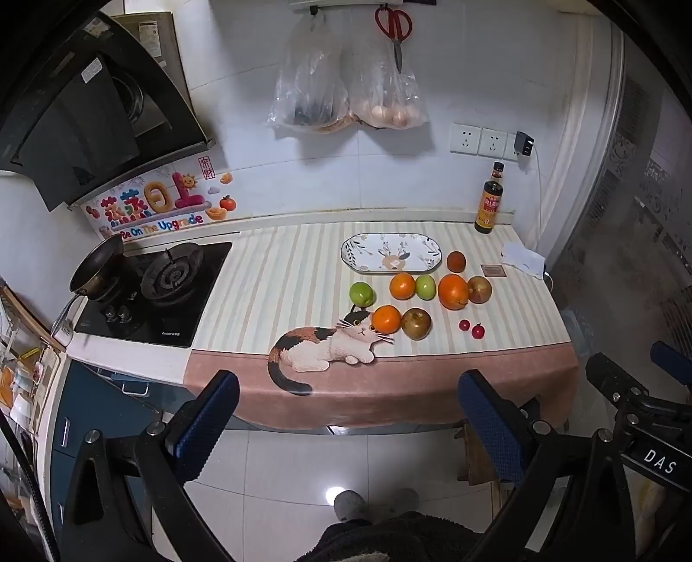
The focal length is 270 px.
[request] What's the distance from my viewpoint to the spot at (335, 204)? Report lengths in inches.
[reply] Its depth is about 31.7 in.
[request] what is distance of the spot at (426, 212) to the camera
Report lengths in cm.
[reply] It's 80.5 cm away.
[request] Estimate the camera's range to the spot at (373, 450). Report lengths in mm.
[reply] 1125 mm.
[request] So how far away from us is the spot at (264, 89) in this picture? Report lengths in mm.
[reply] 502 mm or so.
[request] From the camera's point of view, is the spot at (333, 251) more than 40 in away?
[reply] No
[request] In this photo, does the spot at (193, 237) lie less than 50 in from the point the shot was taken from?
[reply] Yes
